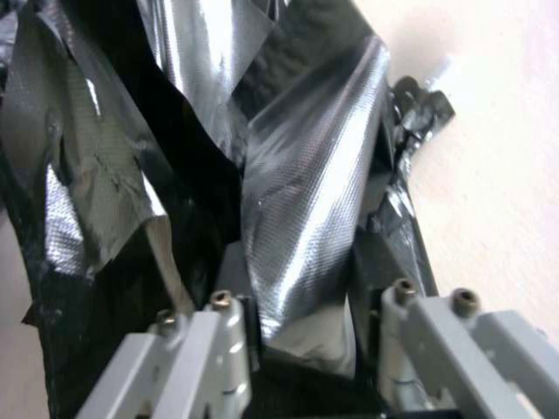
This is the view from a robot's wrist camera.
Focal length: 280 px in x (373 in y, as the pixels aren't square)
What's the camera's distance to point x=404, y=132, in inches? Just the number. 10
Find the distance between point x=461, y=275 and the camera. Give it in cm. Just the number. 23
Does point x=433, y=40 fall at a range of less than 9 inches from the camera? no
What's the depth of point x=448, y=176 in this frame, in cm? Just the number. 26
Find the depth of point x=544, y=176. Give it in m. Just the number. 0.22
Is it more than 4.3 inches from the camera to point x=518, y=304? yes
